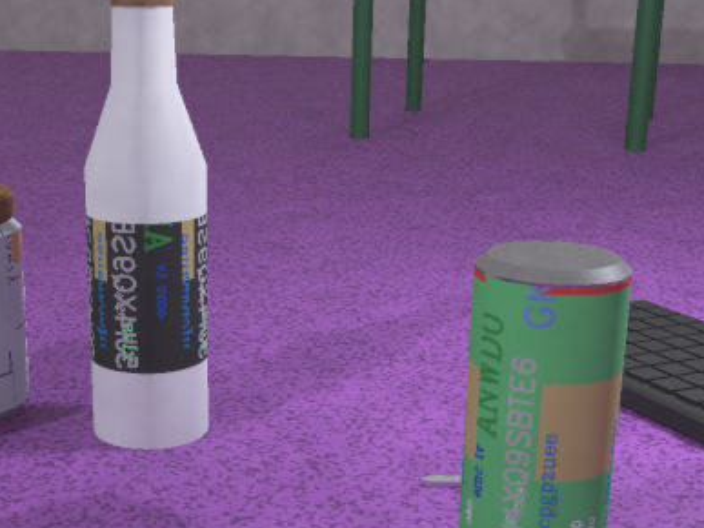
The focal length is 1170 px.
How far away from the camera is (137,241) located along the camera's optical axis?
0.551 meters

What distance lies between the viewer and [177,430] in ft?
1.903

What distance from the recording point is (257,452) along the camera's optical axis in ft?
1.898

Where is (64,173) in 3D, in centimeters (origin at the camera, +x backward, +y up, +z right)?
(-138.6, 10.9, -34.4)

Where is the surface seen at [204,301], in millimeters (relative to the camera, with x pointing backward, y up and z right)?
(-584, -19, -74)

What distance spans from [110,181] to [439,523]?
21.8 centimetres

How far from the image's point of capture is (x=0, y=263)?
0.587 metres

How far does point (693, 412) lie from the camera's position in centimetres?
61.7

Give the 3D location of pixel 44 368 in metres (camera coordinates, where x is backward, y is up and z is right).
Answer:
(-0.691, -0.063, -0.185)

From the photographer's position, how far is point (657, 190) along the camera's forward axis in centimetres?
133.9

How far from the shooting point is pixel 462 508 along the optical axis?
1.434ft

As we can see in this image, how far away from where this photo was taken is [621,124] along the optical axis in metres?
1.921

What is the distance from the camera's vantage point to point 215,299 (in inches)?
33.62

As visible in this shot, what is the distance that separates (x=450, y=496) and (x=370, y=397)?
0.131m
